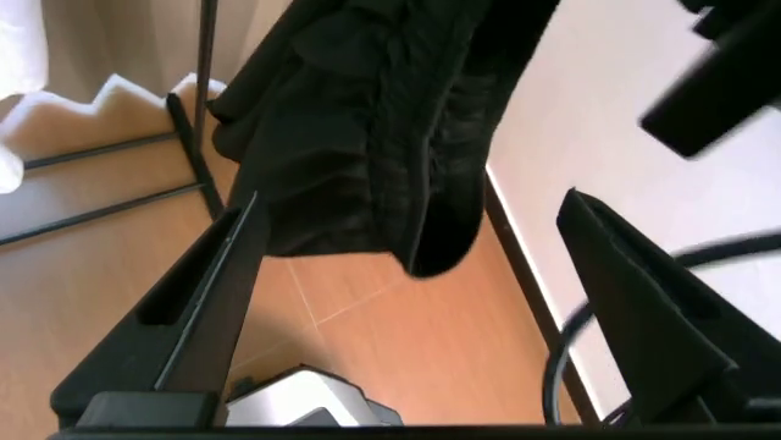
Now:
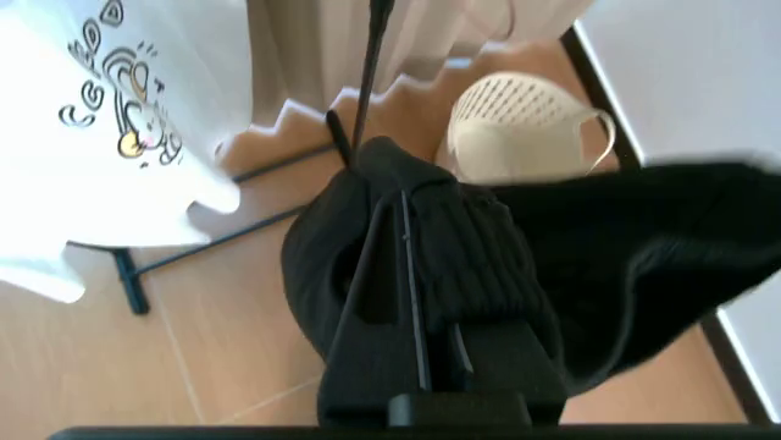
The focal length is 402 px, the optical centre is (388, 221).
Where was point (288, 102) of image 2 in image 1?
[114, 77]
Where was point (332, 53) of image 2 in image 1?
[172, 18]
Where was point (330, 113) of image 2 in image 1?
[171, 98]
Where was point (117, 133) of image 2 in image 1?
out of view
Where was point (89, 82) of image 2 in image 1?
out of view
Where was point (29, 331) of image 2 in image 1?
out of view
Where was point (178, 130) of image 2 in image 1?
out of view
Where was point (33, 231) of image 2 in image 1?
out of view
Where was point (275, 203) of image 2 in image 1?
[89, 198]
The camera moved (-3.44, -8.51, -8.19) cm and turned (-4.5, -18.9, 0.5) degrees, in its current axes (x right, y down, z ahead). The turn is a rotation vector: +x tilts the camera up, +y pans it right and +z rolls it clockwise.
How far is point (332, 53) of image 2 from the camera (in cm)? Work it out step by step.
In image 1: (172, 18)
Lens distortion: small
With the camera's turn undone = (172, 18) rotated by (4.5, 18.9, -0.5) degrees = (315, 3)
Parallax in y = 3 - 53 = -50 px
Pixels from centre = 3 - 221 = -218 px
Depth = (focal length * move down - pixels from centre * move ahead) / parallax = (402 * (-8.51) - (-218) * (-8.19)) / (-50) = (-3421.02 - 1785.42) / (-50) = -5206.44 / (-50) = 104.1 cm
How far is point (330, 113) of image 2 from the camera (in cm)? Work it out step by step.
In image 1: (171, 98)
Lens distortion: small
With the camera's turn undone = (171, 98) rotated by (4.5, 18.9, -0.5) degrees = (317, 79)
Parallax in y = 79 - 113 = -34 px
Pixels from centre = 79 - 221 = -142 px
Depth = (focal length * move down - pixels from centre * move ahead) / parallax = (402 * (-8.51) - (-142) * (-8.19)) / (-34) = (-3421.02 - 1162.98) / (-34) = -4584 / (-34) = 134.8 cm
